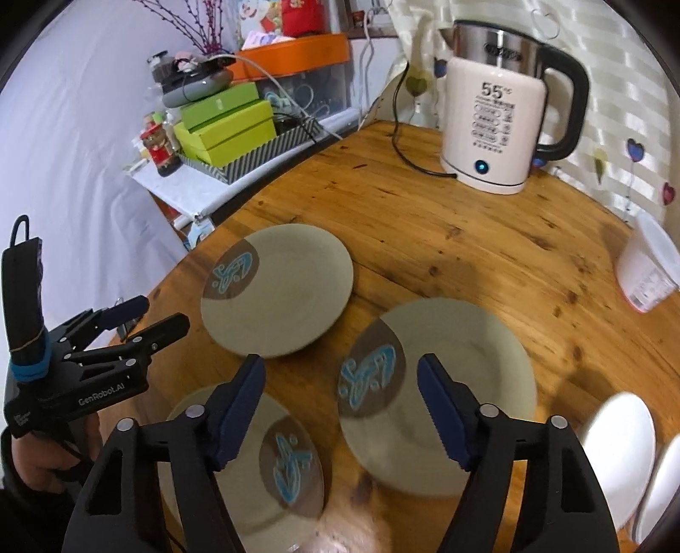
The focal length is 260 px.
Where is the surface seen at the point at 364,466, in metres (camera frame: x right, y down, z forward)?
(0.016, 0.112, 0.137)

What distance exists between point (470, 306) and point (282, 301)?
0.162 meters

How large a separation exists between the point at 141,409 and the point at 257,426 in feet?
0.473

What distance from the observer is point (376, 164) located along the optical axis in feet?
1.191

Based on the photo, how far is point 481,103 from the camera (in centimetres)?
21.5

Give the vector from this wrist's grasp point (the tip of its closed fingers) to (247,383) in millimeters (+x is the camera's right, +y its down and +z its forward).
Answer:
(-36, 0, -39)

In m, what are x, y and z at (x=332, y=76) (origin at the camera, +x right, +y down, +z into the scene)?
(-0.015, -0.497, 0.463)

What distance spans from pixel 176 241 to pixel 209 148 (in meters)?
0.826

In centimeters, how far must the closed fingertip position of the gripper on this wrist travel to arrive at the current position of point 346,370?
5.2

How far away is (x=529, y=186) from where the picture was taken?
307 millimetres

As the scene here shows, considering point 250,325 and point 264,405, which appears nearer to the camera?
point 264,405

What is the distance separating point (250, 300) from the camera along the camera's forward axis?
238 millimetres

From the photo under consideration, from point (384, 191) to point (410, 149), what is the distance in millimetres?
142

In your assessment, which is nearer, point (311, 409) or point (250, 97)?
point (311, 409)

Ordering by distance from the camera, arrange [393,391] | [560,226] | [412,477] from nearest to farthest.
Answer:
[412,477], [393,391], [560,226]

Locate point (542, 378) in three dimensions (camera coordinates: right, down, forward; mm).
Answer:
(172, 76, 162)

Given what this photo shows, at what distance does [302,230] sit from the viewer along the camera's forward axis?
269 millimetres

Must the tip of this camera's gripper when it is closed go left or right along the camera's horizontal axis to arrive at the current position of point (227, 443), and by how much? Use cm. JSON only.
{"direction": "left", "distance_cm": 3.6}

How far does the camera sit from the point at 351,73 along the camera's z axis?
487 mm

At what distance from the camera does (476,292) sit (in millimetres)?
219

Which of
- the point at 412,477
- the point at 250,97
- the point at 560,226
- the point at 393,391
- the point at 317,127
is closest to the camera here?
the point at 412,477

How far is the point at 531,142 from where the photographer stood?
0.232 meters

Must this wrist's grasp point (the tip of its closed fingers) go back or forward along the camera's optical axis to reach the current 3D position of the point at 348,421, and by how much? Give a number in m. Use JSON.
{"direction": "forward", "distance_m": 0.028}

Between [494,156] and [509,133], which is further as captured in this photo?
[494,156]

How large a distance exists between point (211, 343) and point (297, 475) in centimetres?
14.6

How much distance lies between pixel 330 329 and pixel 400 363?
0.066 m

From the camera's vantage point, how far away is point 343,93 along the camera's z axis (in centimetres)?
51.8
